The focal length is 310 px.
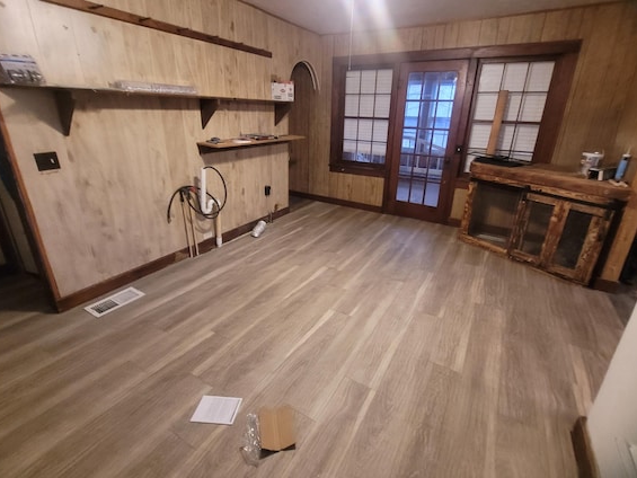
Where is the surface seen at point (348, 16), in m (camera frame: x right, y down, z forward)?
(0.35, -2.58, 3.60)

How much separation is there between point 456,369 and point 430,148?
3.19m

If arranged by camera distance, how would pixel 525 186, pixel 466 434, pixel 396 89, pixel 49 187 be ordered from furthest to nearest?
pixel 396 89
pixel 525 186
pixel 49 187
pixel 466 434

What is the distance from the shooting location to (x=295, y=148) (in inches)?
212

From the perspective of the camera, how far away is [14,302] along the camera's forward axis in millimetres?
2309

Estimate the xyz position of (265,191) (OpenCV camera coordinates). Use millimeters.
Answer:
(-711, -638, 4106)

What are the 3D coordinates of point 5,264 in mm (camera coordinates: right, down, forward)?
(-2780, 225, 2665)

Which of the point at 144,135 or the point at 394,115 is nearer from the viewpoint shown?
the point at 144,135

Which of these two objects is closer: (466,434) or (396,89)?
(466,434)

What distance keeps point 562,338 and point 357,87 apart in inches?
155

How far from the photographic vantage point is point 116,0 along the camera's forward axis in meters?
2.18

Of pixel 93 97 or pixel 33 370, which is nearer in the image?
pixel 33 370

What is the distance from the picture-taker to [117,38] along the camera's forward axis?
2.22 metres

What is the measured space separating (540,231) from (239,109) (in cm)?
342

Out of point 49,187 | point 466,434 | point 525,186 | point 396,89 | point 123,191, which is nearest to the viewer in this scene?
point 466,434

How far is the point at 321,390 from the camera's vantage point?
170 centimetres

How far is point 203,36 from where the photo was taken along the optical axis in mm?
2815

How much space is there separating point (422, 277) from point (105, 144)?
9.43 ft

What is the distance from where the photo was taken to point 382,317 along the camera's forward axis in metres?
2.33

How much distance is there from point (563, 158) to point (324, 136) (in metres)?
3.12

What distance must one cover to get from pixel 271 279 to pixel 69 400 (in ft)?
5.22

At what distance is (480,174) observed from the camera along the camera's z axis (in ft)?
11.6

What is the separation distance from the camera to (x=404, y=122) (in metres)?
4.33
